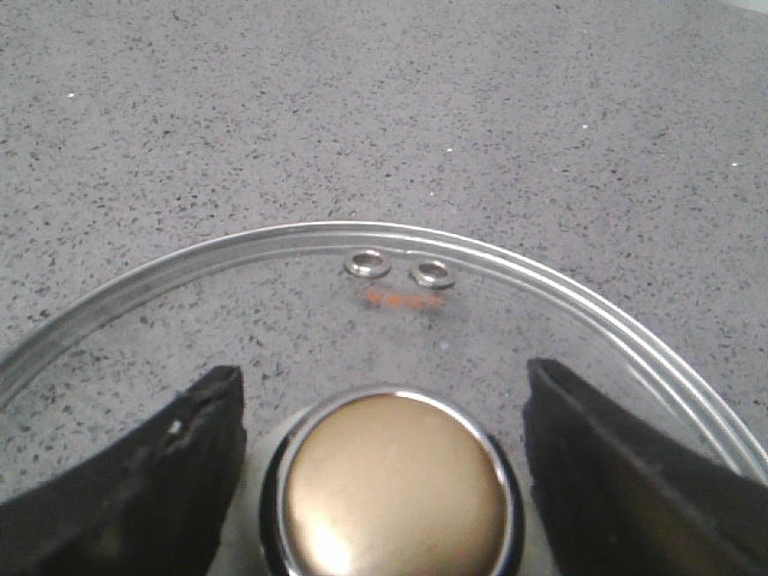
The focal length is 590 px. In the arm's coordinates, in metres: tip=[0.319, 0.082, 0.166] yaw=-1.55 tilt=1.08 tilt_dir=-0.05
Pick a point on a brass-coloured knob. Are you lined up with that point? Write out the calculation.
Brass-coloured knob: at (397, 491)
Where the gripper would land if lowered straight down: (382, 432)
Gap right in the image ≈ 0.003 m
Gap up in the image ≈ -0.011 m
Image right, in the arm's axes = (cos(yaw), sin(yaw)) = (cos(-1.55), sin(-1.55)) = (0.021, -1.000)
Image up, in the arm's axes = (-sin(yaw), cos(yaw)) = (1.000, 0.021)
Move = gap right × image right + gap up × image up = 0.003 × (0.021, -1.000) + (-0.011) × (1.000, 0.021) = (-0.011, -0.003) m
New position = tip + move = (0.319, 0.082) + (-0.011, -0.003) = (0.308, 0.079) m
Distance to move = √((-0.011)² + (-0.003)²) = 0.011 m
Lined up (within 0.02 m)? 0.011 < 0.02, so yes
